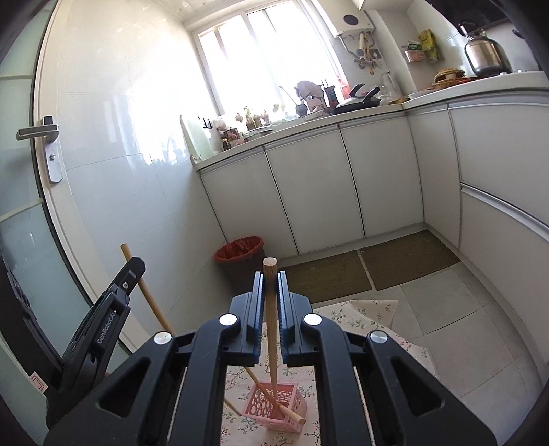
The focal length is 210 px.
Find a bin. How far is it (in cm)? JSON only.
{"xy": [241, 257], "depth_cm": 95.3}
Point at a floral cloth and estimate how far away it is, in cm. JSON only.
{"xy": [357, 316], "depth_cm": 44.9}
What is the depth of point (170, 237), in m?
0.81
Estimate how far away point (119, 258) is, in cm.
53.7
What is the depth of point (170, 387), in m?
0.05
